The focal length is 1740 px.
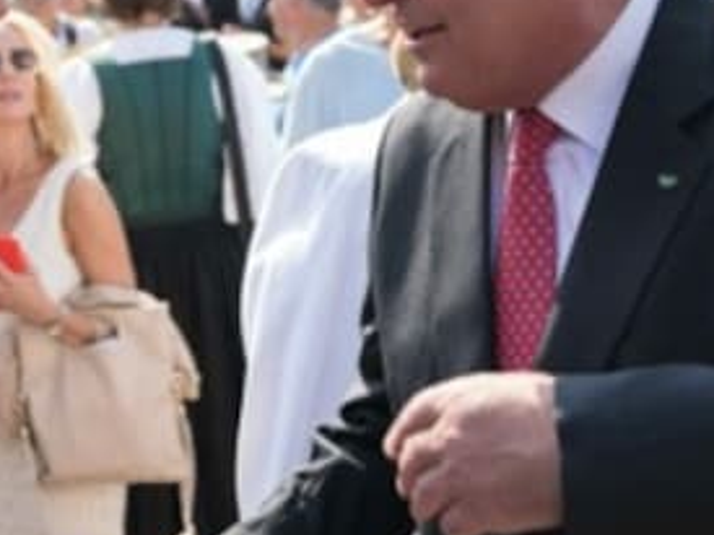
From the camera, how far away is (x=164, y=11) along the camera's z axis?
6365 millimetres

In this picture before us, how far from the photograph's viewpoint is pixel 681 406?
70.0 inches

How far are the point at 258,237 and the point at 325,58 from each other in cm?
253

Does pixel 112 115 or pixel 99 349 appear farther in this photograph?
pixel 112 115

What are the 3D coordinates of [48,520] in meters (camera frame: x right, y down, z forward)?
(-0.90, 0.74, 5.03)

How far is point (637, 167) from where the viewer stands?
2131mm

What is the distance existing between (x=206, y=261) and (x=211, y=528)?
105cm

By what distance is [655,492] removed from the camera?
1.76 m

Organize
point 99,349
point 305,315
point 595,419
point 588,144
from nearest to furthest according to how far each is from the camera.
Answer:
point 595,419, point 588,144, point 305,315, point 99,349

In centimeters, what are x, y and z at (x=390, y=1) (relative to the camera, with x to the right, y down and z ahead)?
(4, -35, 229)

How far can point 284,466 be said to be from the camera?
356cm

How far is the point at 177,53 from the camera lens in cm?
612

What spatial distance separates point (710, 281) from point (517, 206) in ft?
1.08

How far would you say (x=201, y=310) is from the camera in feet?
20.2

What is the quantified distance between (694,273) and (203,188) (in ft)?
13.6

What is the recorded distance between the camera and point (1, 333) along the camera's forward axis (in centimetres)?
498

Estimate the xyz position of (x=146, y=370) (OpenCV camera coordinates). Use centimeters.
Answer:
(-60, 29, 491)

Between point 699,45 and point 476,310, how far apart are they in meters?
0.43

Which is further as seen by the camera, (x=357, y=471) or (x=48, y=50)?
(x=48, y=50)

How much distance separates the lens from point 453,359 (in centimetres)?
230

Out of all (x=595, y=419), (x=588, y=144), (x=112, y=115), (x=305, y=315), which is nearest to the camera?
(x=595, y=419)

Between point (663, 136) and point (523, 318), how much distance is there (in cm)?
30

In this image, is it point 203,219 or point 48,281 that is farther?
point 203,219
